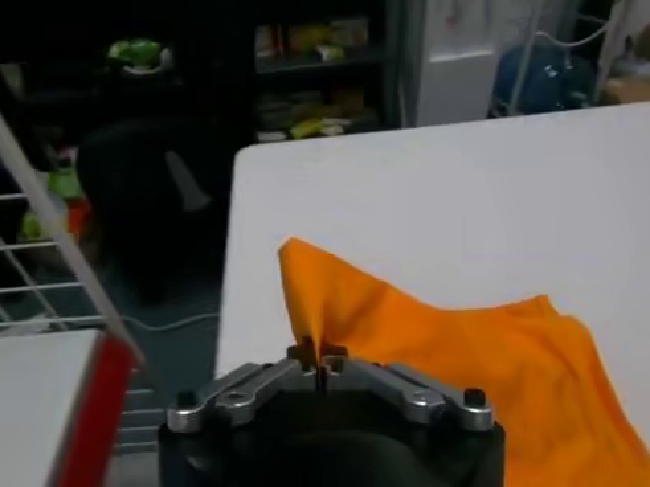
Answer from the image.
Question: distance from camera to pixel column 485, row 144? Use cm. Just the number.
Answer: 57.9

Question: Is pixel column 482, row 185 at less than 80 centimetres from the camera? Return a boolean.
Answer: true

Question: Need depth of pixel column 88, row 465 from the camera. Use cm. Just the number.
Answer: 34.2

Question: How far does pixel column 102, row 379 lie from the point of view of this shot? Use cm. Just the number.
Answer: 38.8

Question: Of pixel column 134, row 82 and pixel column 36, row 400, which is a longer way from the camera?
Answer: pixel column 134, row 82

